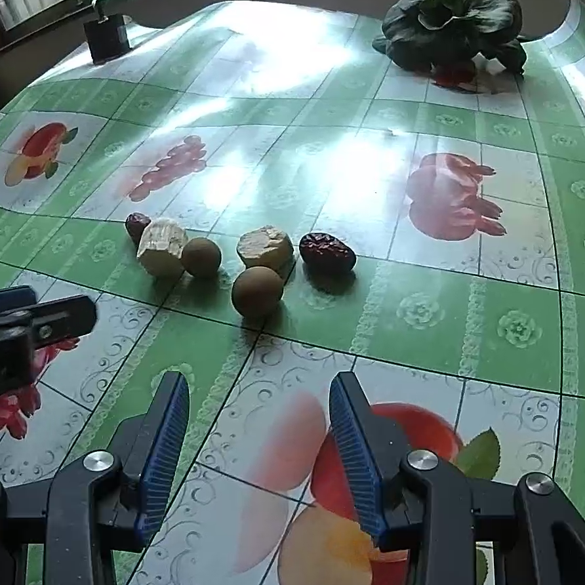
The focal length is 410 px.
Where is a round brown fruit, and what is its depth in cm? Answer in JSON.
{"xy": [200, 258], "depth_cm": 21.2}
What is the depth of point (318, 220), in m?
0.235
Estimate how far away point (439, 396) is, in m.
0.150
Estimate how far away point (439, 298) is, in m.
0.180
